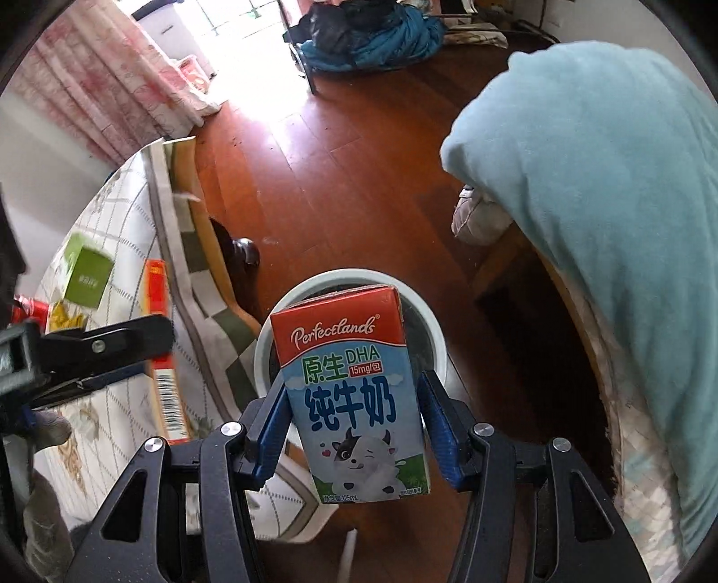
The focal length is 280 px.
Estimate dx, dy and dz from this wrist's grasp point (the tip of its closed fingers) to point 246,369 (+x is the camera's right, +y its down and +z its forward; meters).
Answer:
(-0.170, 0.062, 0.264)

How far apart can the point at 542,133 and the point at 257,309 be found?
67.6cm

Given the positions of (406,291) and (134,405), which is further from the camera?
(406,291)

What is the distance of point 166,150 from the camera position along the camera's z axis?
34.9cm

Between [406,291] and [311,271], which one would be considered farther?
[311,271]

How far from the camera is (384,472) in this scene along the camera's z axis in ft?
0.302

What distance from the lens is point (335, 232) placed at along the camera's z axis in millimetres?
683

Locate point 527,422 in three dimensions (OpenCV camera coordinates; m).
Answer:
(0.381, 0.263, 0.497)

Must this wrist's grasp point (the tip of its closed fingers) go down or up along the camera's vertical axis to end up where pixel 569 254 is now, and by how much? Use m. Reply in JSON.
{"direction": "up", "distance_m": 0.066}

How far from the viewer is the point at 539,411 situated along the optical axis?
495 mm

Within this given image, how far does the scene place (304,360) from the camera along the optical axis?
97mm

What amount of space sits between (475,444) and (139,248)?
0.374 metres

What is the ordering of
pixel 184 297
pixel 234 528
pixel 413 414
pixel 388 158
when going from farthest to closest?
pixel 388 158 > pixel 184 297 > pixel 413 414 > pixel 234 528

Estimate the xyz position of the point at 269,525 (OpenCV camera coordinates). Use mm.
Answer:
(-93, 237, 216)

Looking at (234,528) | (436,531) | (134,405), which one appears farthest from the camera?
(436,531)

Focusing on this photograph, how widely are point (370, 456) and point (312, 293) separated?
0.955 feet

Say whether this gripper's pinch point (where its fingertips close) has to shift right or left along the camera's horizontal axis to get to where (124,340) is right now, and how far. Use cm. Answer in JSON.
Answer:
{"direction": "left", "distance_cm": 9.9}

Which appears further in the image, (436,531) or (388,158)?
(388,158)

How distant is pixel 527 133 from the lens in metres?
0.123

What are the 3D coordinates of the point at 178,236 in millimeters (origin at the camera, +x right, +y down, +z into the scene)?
(-263, -100, 339)

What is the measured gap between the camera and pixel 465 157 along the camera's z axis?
0.183m

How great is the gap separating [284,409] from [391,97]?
1039 millimetres

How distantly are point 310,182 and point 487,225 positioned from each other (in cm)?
58.1

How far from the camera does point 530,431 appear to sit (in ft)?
1.606

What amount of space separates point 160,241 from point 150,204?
67mm

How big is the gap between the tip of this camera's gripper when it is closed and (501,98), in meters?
0.208

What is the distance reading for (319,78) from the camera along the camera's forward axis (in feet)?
2.882
